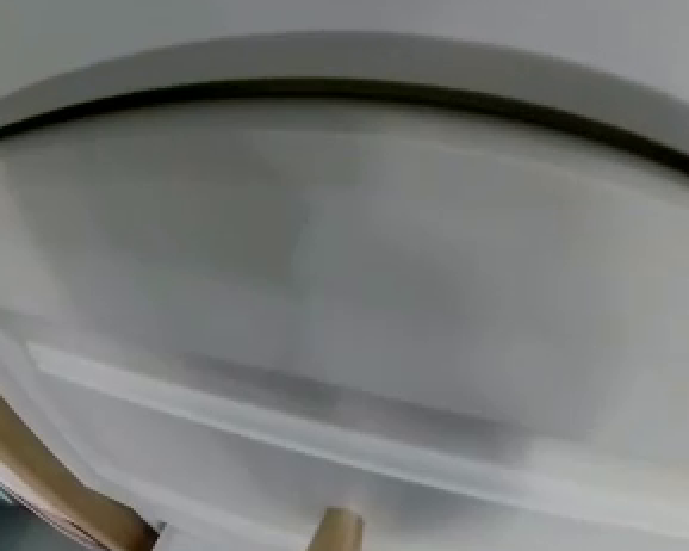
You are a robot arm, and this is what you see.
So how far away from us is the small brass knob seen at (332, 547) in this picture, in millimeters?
93 millimeters.
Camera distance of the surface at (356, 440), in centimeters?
9.0 centimeters.
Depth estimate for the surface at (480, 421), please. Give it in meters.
0.078 meters.
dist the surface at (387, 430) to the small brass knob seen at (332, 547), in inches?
1.9 inches.
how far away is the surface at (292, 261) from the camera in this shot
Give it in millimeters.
68 millimeters.
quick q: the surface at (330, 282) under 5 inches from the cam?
Yes.
